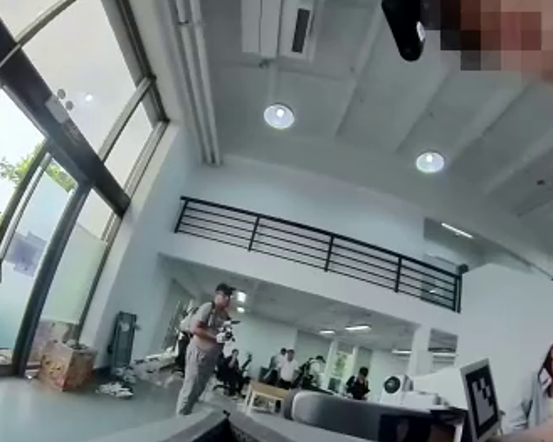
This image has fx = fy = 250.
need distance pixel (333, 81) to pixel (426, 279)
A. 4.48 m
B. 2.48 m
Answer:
A.
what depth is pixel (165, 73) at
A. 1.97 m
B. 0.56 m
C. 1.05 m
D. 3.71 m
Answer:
D.
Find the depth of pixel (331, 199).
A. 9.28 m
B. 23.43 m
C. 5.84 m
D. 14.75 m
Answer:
C.
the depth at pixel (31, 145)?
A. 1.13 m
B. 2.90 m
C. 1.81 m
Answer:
C.
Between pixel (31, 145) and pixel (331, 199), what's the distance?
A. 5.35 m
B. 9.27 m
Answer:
A.
